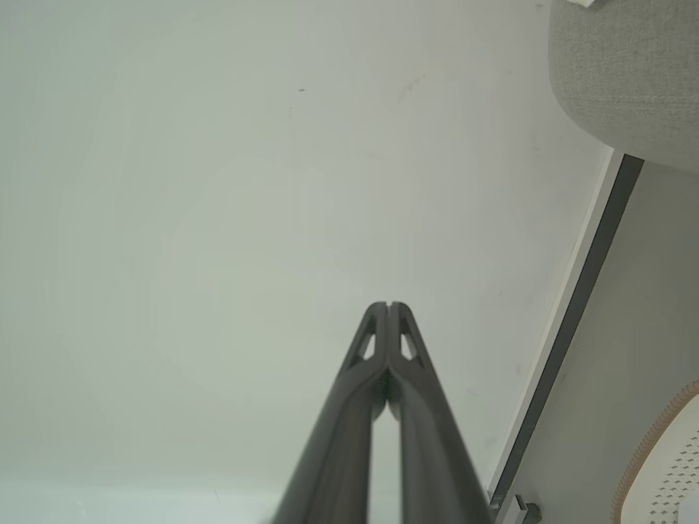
> What distance is there between point (124, 423) and point (344, 153)?
Options: 199.5 centimetres | 128.3 centimetres | 82.5 centimetres
82.5 centimetres
> Point (255, 428) or point (344, 153), farther from camera?
Options: point (255, 428) | point (344, 153)
point (255, 428)
> Kindly provide the distance between point (6, 333) and point (255, 428).
Options: 12.0 centimetres | 55.1 centimetres | 25.8 centimetres | 5.6 centimetres
55.1 centimetres
